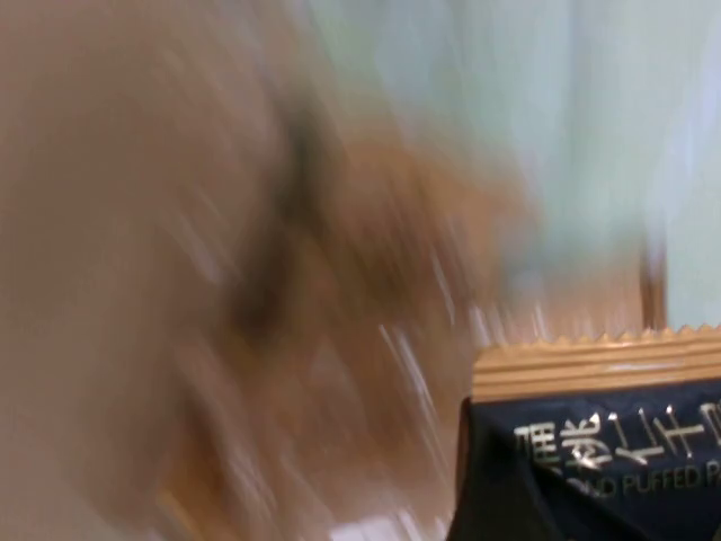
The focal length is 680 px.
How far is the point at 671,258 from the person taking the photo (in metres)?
0.214

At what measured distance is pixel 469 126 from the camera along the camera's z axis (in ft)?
0.721

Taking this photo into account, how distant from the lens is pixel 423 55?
21.8 cm

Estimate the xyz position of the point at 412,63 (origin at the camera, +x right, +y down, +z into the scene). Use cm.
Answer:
(1.8, -6.9, 21.9)

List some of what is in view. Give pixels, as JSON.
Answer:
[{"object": "small snack packet", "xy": [597, 452]}]

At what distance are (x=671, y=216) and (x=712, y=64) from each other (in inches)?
1.80

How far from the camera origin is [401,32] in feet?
0.714

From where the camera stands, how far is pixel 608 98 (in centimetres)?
20.9

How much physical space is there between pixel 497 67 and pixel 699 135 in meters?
0.064

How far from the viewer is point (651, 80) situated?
20.5 cm

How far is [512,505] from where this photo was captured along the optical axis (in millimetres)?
79

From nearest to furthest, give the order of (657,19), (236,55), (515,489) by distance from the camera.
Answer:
(515,489), (657,19), (236,55)

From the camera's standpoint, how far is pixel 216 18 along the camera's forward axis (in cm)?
22.5

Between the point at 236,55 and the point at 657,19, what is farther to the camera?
the point at 236,55

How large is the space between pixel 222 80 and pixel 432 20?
0.071 metres

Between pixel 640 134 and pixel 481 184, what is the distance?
49mm

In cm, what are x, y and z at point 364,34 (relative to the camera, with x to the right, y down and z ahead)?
(0.2, -7.9, 21.8)

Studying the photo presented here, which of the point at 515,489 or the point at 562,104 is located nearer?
the point at 515,489
